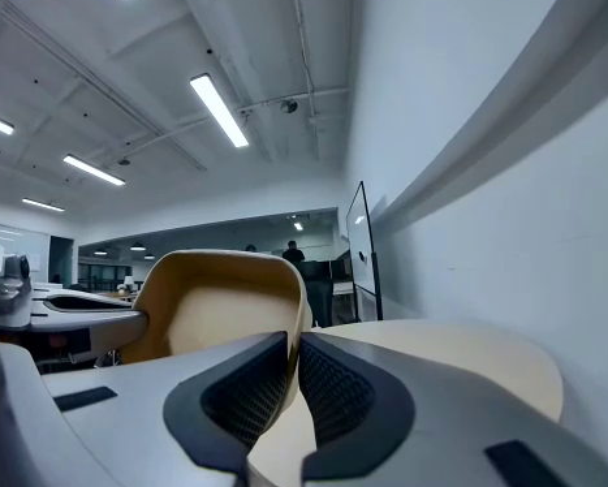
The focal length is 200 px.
Input: Find the depth of the spot at pixel <457, 145>. Report lengths in meters. Leave out the unit.
Output: 0.62
Input: What's the depth of the spot at pixel <238, 246> in this frame? Report lengths in meters. Leave out the unit.
Output: 5.86
Input: I want to know how far the spot at pixel <283, 67> is from the camera. Report lengths in meters. Leave out the unit.
Output: 1.77
Input: Say the depth of the spot at pixel <281, 288>. Report lengths in meters. Leave out the unit.
Output: 0.16
Input: Estimate depth: the spot at pixel <203, 198>. Report lengths in meters. Leave out the unit.
Output: 3.70
Input: What's the depth of the spot at pixel <315, 171> in this frame? Report lengths in meters. Leave out the unit.
Output: 3.67
Input: Estimate how far from the lens the spot at pixel <392, 212> is. Report lengths in meters. Leave out the unit.
Output: 1.66
Input: How far is it from the spot at pixel <238, 246> over to the spot at pixel <281, 288>? Report lengths in meters. Leave out the unit.
Output: 6.04
